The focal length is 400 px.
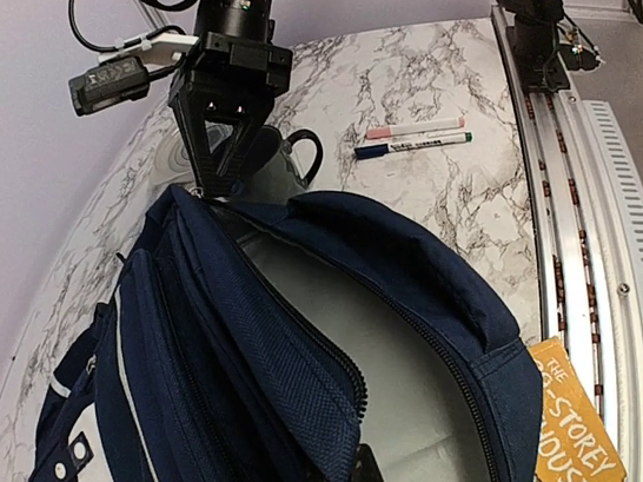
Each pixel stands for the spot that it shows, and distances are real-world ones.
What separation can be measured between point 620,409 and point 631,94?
417 millimetres

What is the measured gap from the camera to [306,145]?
522 mm

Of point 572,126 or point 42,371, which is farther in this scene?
point 42,371

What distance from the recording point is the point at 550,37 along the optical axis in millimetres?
435

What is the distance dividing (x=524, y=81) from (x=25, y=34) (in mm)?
821

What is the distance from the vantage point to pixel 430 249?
18.6 cm

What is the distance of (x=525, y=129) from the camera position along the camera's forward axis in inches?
16.51

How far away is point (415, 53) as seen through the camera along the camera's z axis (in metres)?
0.587

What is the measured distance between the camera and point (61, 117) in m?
0.610

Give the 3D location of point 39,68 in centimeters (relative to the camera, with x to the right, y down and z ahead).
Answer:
(-51.4, -31.5, 55.3)

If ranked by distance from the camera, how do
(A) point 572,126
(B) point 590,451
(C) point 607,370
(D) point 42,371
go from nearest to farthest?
(B) point 590,451 < (C) point 607,370 < (A) point 572,126 < (D) point 42,371

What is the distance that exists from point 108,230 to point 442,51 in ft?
1.975

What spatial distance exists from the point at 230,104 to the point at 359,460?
9.45 inches

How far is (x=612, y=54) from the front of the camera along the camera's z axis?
45.3cm

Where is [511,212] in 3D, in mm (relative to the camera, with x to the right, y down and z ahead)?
(185, -29, 358)

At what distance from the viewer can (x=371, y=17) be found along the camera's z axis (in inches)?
28.36

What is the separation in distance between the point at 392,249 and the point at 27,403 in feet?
1.808

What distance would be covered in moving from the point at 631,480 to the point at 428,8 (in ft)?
2.611

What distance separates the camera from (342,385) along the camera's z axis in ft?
0.283

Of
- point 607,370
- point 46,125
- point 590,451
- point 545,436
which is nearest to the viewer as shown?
point 590,451

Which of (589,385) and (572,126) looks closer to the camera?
(589,385)

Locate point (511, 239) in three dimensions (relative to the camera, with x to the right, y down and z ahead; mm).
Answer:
(177, -2, 341)

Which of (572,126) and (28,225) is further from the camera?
(28,225)
